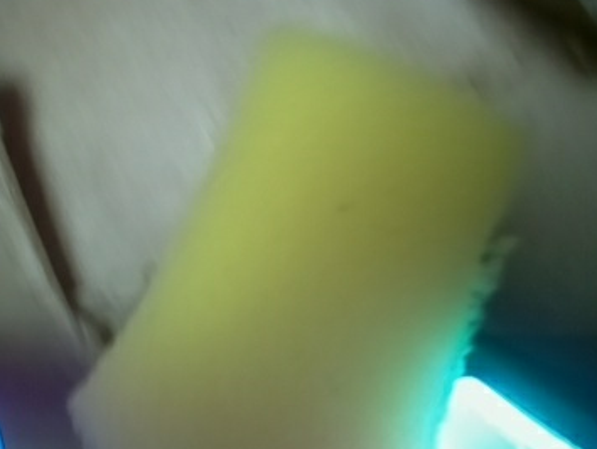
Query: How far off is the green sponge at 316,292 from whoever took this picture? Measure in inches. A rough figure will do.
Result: 3in
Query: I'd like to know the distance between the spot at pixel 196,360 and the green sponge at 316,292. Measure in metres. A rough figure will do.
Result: 0.02m
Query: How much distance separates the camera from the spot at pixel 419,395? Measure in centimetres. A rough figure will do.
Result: 8cm
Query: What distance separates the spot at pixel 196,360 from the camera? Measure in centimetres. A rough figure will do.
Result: 8cm
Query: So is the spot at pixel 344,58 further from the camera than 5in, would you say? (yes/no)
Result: no
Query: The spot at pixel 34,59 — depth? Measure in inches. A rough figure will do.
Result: 3in
